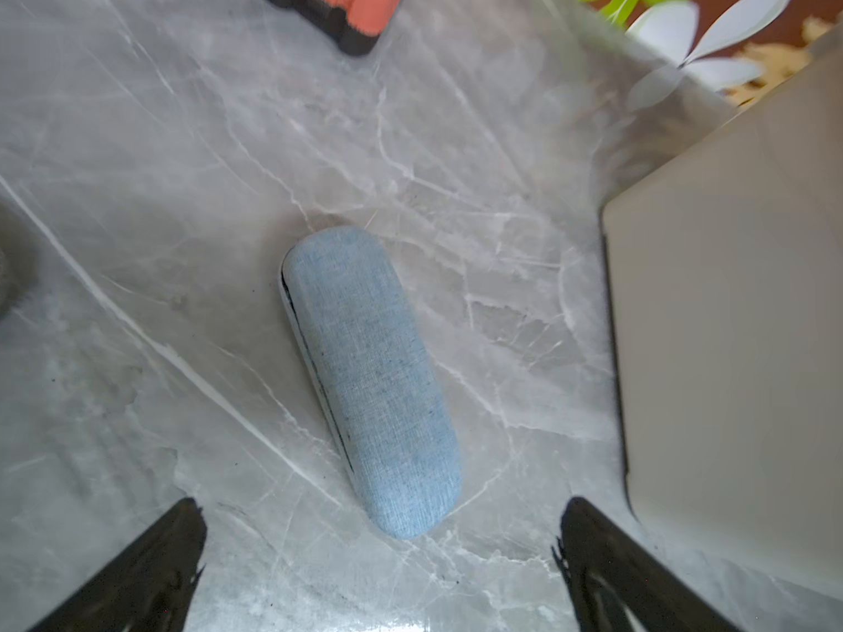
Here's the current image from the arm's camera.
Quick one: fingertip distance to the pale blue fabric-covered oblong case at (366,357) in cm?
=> 10.0
